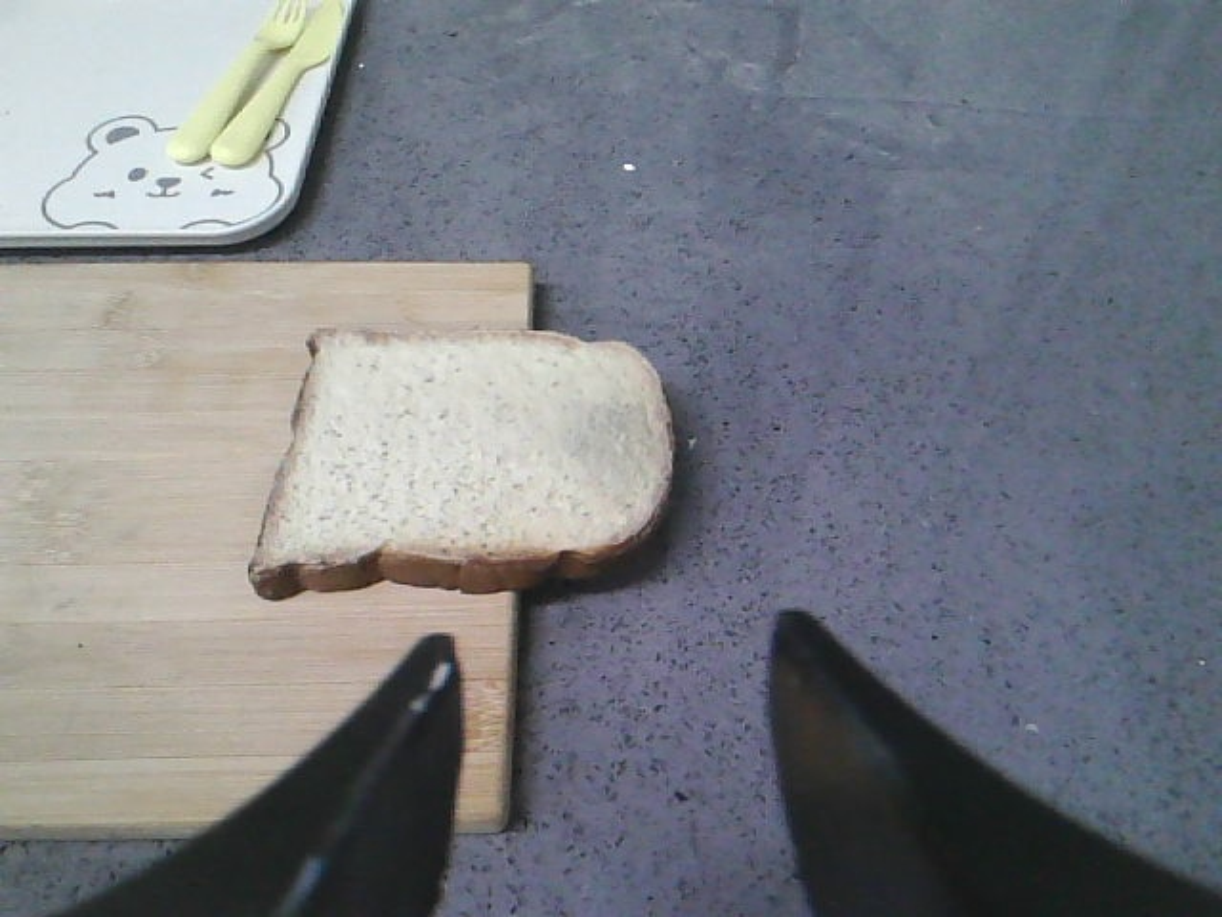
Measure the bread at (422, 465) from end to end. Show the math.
Actual span: about 13.5 cm
Edges: (281, 465), (671, 465)
Span in pixels = 671 - 281 = 390 px
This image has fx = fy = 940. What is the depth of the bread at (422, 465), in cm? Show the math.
Distance = focal length * actual span / span in pixels = 940 * 13.5 / 390 = 32.5 cm
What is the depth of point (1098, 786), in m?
0.29
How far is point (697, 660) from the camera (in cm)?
31.8
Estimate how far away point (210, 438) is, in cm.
35.7
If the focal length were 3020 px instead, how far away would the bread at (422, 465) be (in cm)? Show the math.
Distance = focal length * actual span / span in pixels = 3020 * 13.5 / 390 = 104.5 cm
